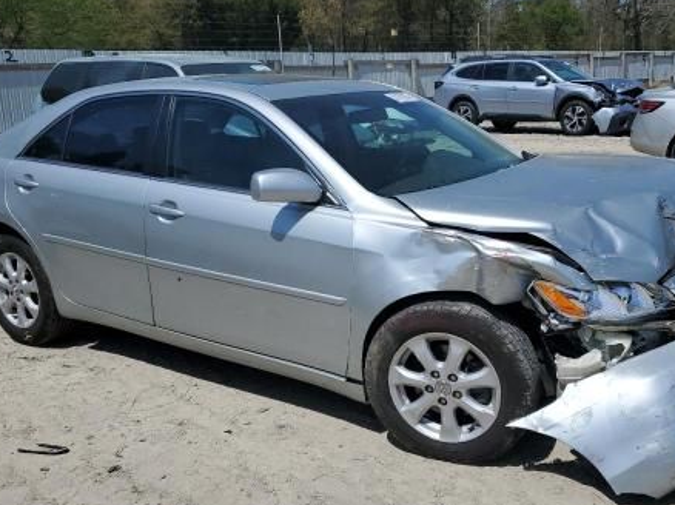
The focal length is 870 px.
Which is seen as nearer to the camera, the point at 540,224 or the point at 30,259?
the point at 540,224

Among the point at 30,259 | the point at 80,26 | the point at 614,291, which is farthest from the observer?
the point at 80,26

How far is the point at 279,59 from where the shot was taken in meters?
27.6

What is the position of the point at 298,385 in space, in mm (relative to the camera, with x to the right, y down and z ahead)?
(-213, 727, 4713)

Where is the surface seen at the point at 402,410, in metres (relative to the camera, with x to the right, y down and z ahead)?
(0.28, 0.68, 3.70)

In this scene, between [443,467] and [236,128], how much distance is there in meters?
1.93

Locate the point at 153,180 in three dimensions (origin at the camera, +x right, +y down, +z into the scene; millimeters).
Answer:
(-955, -371, 4560)

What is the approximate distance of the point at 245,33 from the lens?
47.2m

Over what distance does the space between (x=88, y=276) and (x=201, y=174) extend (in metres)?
1.00

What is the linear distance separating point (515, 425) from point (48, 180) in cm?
310

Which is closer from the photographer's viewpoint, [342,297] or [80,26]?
[342,297]

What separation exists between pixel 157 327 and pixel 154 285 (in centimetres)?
25

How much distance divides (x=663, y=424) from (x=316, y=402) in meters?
1.92

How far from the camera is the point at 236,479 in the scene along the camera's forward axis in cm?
370

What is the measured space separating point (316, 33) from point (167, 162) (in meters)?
59.6

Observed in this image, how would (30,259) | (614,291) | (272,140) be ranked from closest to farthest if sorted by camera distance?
(614,291)
(272,140)
(30,259)

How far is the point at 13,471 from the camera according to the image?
3.87 meters

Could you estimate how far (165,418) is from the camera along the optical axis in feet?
14.3

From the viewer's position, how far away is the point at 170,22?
5347 centimetres

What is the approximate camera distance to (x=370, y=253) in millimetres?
3716

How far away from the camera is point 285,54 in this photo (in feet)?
99.3

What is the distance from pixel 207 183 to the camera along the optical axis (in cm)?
436

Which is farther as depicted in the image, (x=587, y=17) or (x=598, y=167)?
(x=587, y=17)
